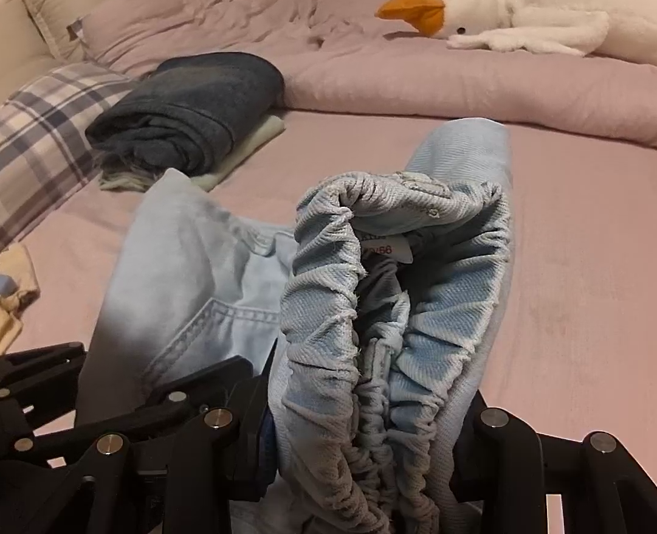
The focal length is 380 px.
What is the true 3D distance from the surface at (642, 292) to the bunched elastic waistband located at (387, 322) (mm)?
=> 177 millimetres
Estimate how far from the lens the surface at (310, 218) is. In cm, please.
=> 8.1 centimetres
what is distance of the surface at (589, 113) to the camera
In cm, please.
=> 29.7 centimetres
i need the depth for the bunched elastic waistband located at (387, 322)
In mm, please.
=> 96 millimetres
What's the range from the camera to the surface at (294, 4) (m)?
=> 0.728 metres
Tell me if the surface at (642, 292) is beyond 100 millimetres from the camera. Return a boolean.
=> true
